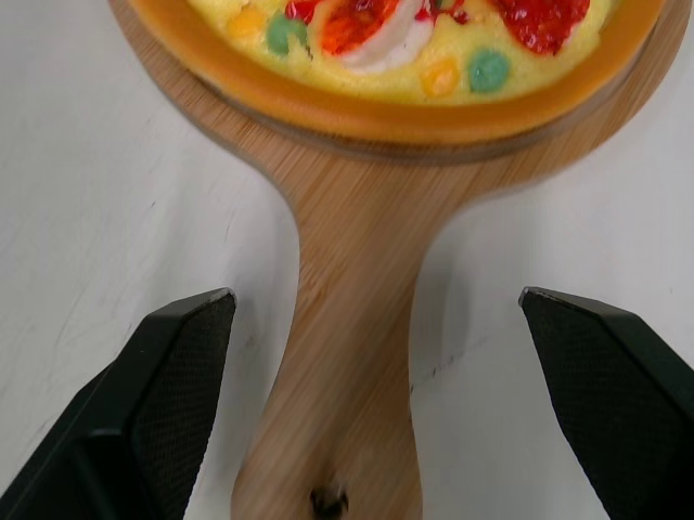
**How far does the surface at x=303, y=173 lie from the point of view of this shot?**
~11.9 cm

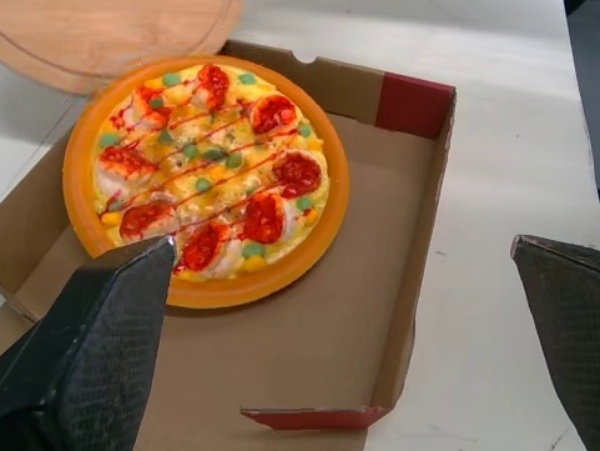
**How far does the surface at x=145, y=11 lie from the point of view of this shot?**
~33.1 cm

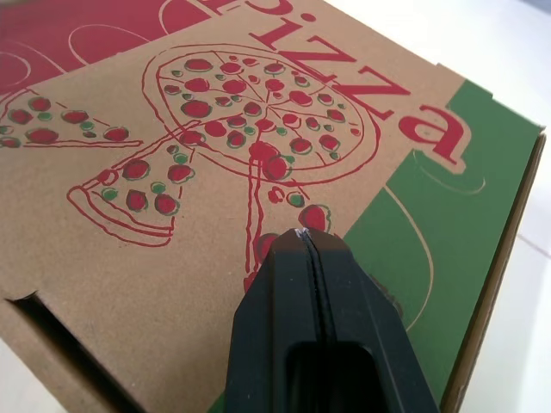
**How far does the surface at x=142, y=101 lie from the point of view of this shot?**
~12.6 cm

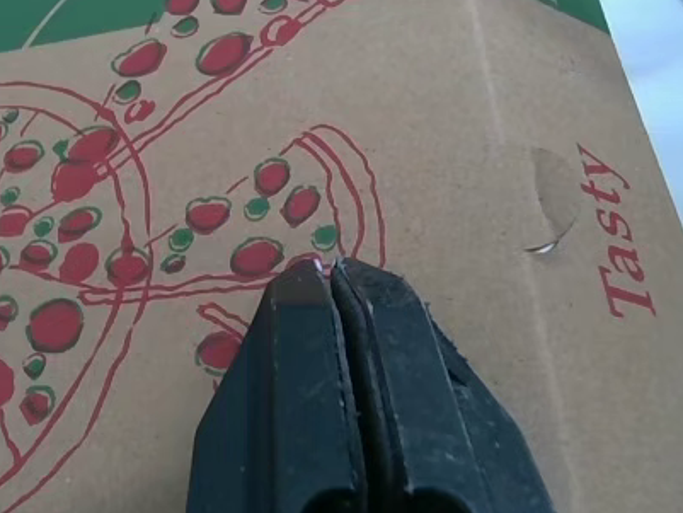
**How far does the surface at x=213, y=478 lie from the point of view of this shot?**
~6.4 cm

